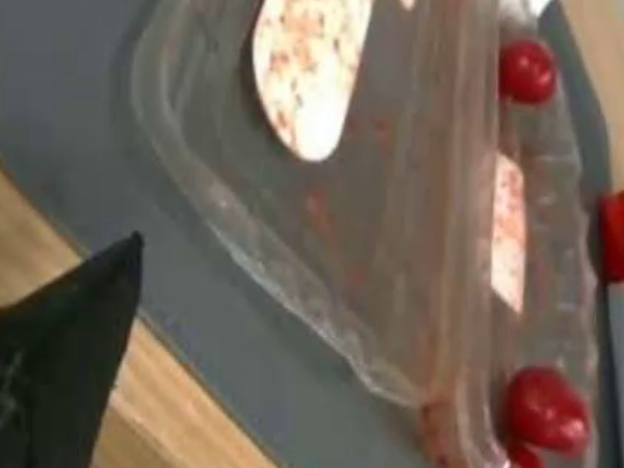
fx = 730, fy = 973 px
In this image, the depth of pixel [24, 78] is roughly 14.1 cm.
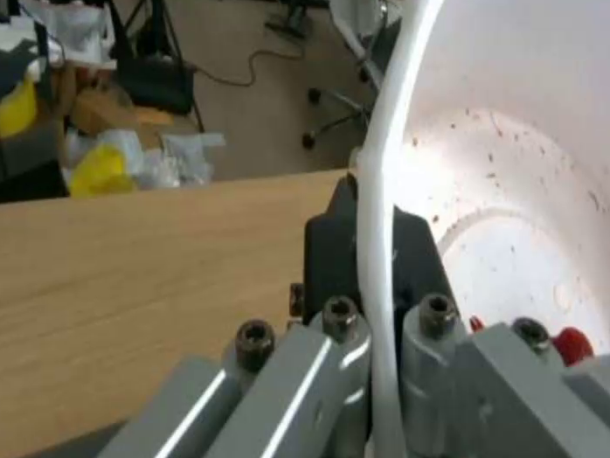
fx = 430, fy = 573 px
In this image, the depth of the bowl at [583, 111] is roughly 21.3 cm.
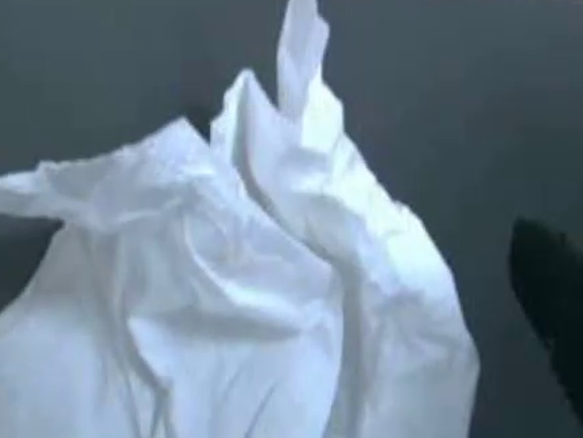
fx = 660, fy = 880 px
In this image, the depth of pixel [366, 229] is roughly 11.7 cm.
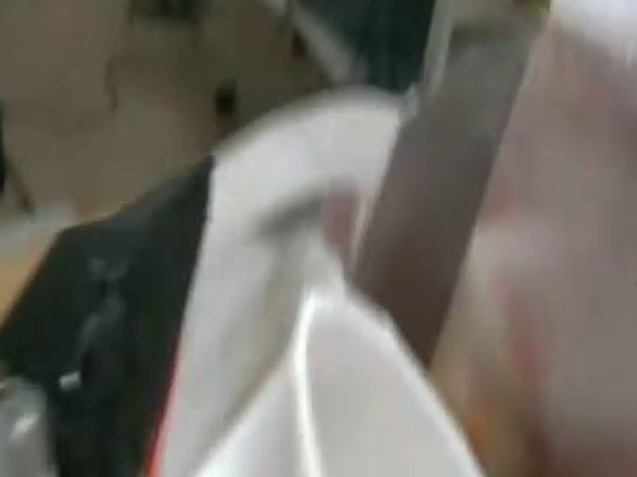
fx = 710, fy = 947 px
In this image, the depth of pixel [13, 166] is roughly 208.1 cm.
